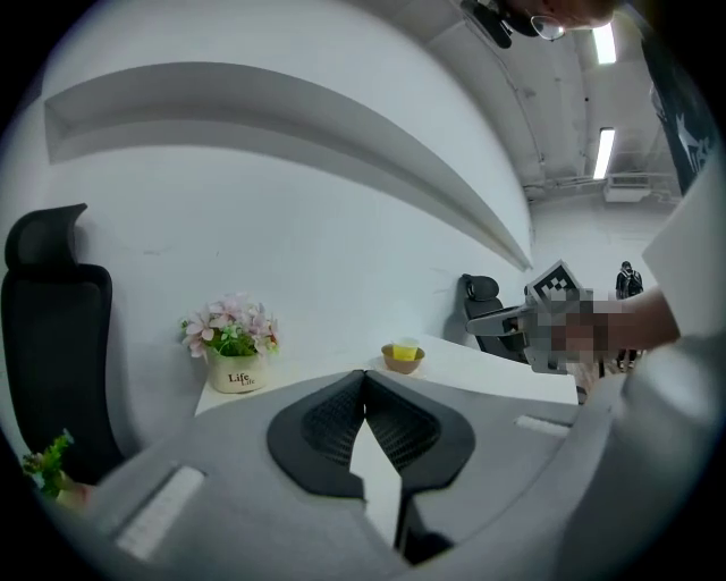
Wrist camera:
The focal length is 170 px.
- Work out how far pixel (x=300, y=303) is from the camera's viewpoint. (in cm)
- 45.0 centimeters
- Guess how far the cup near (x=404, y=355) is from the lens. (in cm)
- 41.1 centimeters
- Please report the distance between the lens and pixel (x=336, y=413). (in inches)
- 3.0 inches
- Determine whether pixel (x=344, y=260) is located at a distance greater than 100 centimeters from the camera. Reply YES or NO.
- NO
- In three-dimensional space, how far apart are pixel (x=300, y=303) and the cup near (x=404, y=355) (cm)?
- 30.8 centimeters
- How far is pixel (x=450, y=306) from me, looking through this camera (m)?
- 0.876 meters
